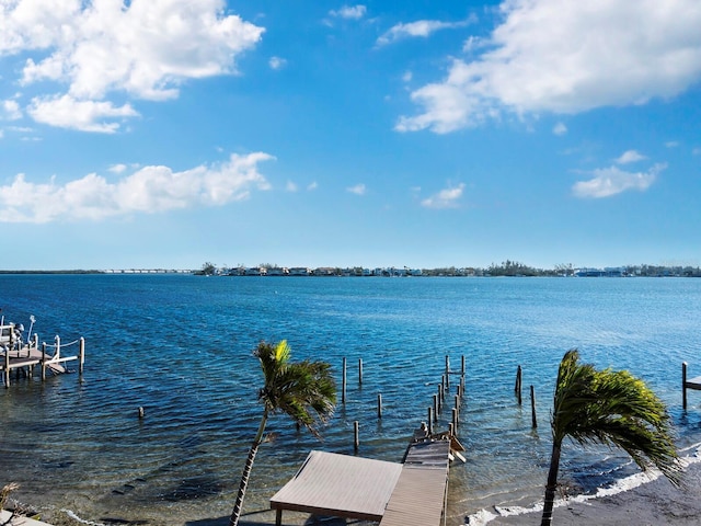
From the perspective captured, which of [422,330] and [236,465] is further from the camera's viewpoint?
[422,330]

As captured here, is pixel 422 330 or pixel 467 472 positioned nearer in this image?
pixel 467 472

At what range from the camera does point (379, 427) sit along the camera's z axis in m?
26.8

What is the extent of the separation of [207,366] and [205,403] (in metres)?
12.0

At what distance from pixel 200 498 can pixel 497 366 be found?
3193cm

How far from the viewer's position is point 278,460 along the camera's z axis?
2200cm

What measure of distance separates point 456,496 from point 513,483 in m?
2.70

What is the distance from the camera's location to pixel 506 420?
29.0m

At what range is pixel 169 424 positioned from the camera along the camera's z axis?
26.9 metres

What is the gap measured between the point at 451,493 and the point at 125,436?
602 inches

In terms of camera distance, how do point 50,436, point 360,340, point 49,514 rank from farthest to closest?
1. point 360,340
2. point 50,436
3. point 49,514

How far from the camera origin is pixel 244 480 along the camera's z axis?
1380 centimetres

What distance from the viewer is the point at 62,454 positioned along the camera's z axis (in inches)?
883

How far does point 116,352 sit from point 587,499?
42.7m

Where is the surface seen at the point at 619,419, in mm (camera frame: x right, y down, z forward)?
(4971, 2885, 9875)

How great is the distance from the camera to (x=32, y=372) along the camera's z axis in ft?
128

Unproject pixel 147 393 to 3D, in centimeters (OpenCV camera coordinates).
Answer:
(-1269, 818, 3338)

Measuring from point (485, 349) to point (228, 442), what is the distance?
3586cm

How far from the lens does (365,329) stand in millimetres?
69500

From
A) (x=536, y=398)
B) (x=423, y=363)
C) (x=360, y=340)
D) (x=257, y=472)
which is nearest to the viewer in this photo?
(x=257, y=472)

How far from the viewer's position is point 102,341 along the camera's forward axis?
184 ft

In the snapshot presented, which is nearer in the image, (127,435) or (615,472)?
(615,472)

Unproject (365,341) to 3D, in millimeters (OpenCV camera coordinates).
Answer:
(1602, 8485, 57875)
